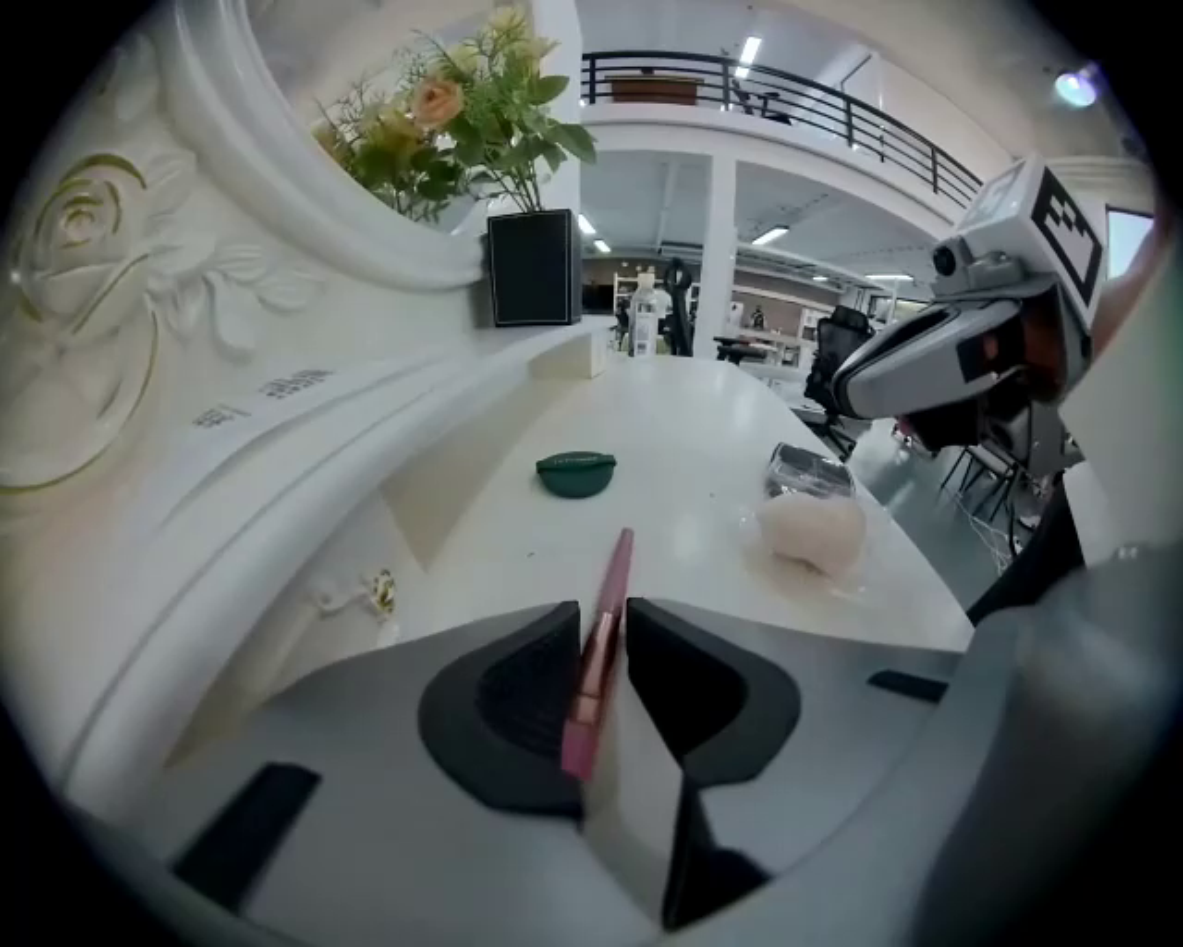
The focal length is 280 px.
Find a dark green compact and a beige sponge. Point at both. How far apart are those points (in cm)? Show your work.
Dark green compact: at (579, 470), depth ≈ 19.0 cm
Beige sponge: at (814, 531), depth ≈ 12.0 cm
Gap in the image plane ≈ 12.7 cm
Depth gap = 19.0 - 12.0 = 7.0 cm
Straight-line distance = √(gap in the image plane² + depth gap²) = √(12.7² + 7.0²) = 14.5 cm
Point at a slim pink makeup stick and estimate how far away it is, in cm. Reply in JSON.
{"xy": [603, 629], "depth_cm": 10.6}
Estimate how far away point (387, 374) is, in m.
0.090
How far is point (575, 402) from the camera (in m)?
0.336
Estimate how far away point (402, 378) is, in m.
0.089
